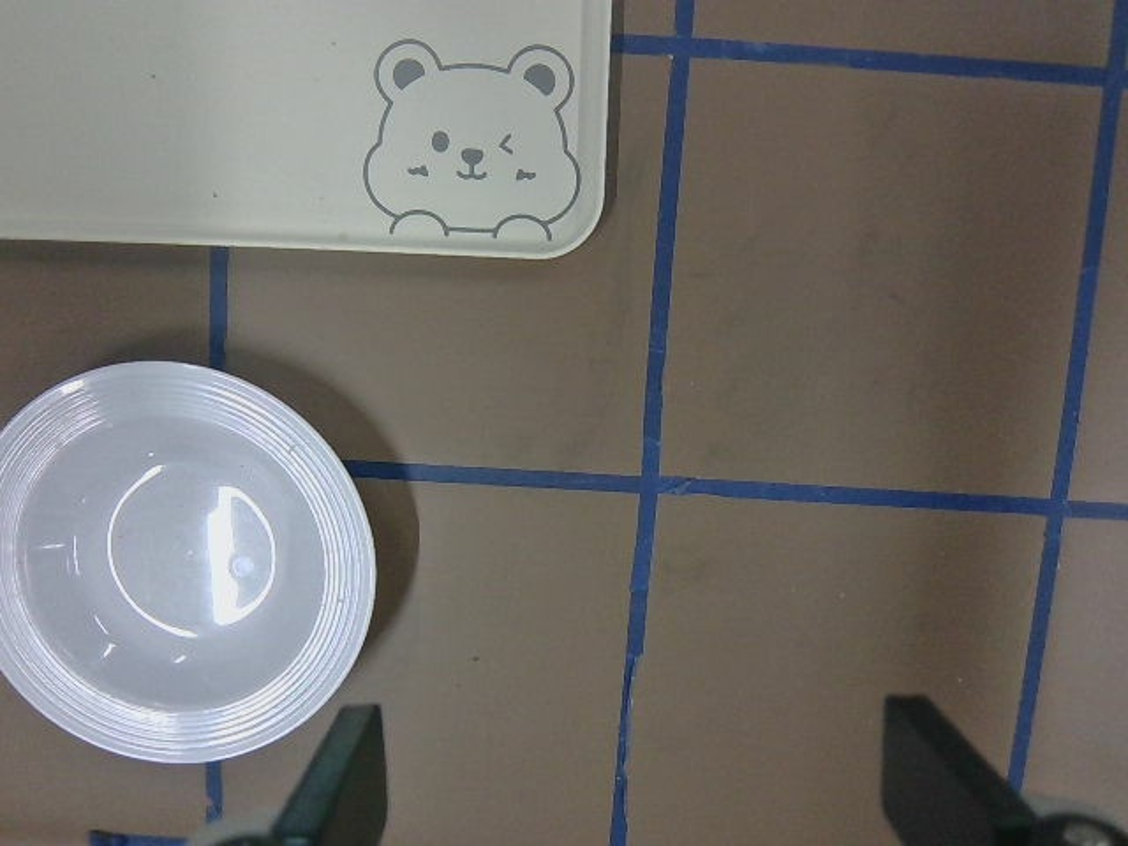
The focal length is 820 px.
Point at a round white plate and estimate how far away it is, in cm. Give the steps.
Pixel: (189, 559)
Opposite edges: (187, 365), (187, 762)
Size in pixels = 762 - 365 = 397 px
Physical size ~ 22.6 cm
Depth = focal length * physical size / size in pixels = 820 * 22.6 / 397 = 46.7 cm
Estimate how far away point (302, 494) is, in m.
0.445
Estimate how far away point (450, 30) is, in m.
0.433
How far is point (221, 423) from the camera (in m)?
0.437
